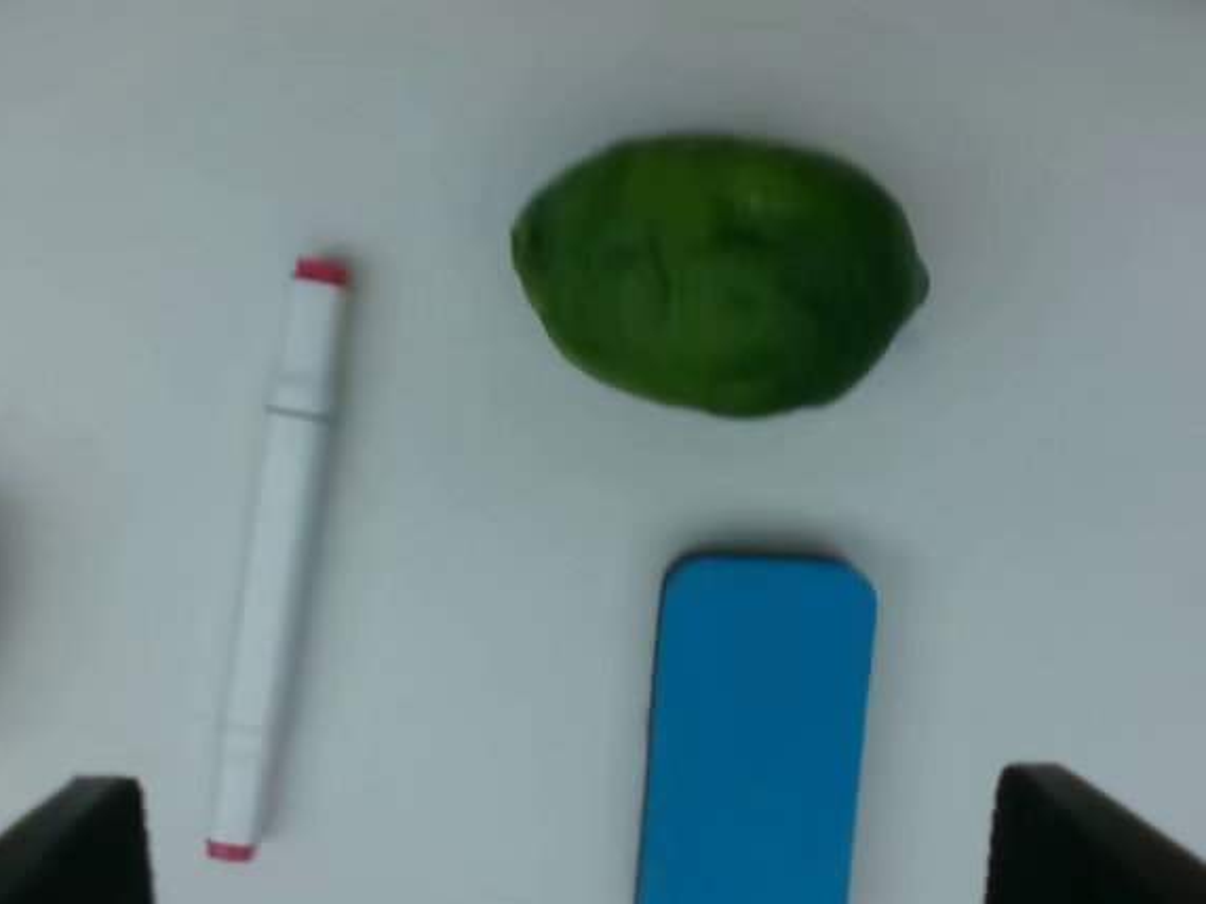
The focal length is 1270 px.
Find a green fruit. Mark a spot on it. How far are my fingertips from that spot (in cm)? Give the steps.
Where the fingertips would meet: pixel (580, 839), depth ≈ 12.0 cm
Green fruit: pixel (717, 274), depth ≈ 25.0 cm
Ahead = object depth - fingertip depth = 25.0 - 12.0 = 13.0 cm
Right of the fingertips ≈ 3.2 cm
Down from the fingertips ≈ -7.7 cm
Straight-line distance = √(ahead² + right² + down²) = √(13.0² + 3.2² + (-7.7)²) = 15.4 cm
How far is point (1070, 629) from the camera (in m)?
0.319
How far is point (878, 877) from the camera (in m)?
0.328
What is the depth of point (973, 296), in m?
0.311
